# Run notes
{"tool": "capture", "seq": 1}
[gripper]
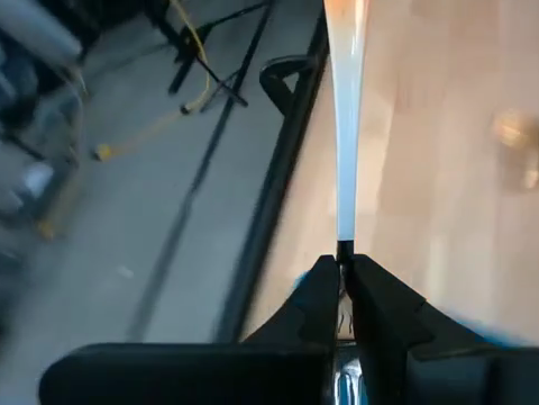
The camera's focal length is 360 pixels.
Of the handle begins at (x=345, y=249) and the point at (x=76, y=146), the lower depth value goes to the handle begins at (x=345, y=249).
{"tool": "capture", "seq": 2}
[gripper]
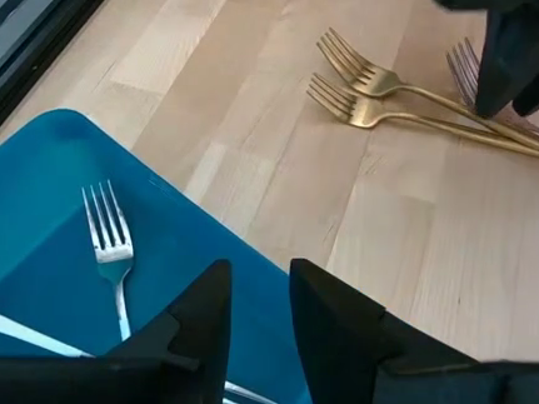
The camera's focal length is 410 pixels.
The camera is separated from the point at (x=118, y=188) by 0.7 feet.
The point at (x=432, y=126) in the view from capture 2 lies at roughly 0.9 feet from the camera.
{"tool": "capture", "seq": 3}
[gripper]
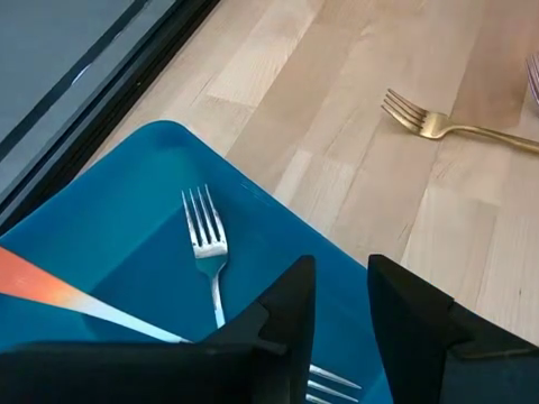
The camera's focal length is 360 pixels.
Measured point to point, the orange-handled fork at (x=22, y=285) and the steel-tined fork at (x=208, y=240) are 0.3 feet apart.
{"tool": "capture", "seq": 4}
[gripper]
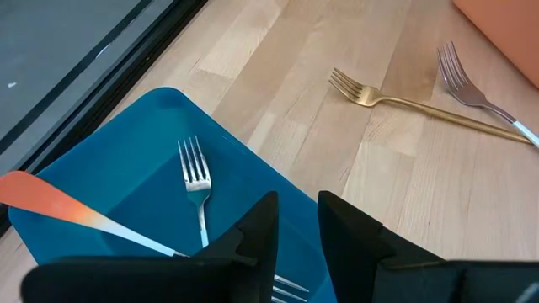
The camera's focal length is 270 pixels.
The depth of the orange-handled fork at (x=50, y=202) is 0.6 feet.
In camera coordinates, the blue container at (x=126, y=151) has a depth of 0.7 feet.
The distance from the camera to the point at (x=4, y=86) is 1.0 feet.
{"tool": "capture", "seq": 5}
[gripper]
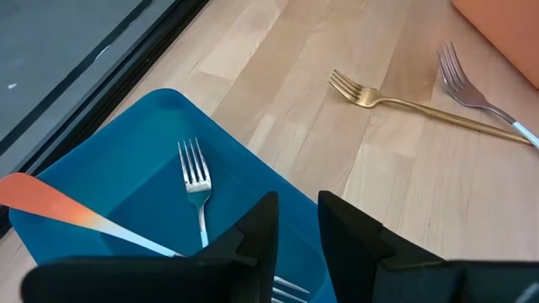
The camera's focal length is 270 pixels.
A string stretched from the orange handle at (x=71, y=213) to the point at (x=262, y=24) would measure 0.9 feet.
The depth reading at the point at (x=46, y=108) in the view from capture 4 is 0.9 feet.
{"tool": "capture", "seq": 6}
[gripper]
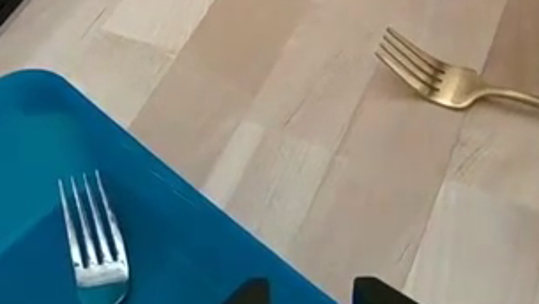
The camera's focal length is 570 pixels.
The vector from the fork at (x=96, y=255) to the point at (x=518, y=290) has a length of 0.5 feet.
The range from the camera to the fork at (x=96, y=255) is 0.7 feet.
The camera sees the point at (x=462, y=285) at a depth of 0.7 feet.
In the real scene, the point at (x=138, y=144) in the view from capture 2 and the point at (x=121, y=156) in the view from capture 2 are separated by 0.3 feet, point to point.
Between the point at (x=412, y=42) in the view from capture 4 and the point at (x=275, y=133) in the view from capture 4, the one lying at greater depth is the point at (x=412, y=42) in the view from capture 4.
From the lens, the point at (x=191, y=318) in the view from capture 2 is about 0.2 feet away.
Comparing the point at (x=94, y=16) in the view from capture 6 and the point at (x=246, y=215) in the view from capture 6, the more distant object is the point at (x=94, y=16) in the view from capture 6.
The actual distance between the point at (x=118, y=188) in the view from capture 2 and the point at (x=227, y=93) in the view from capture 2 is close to 0.4 feet.
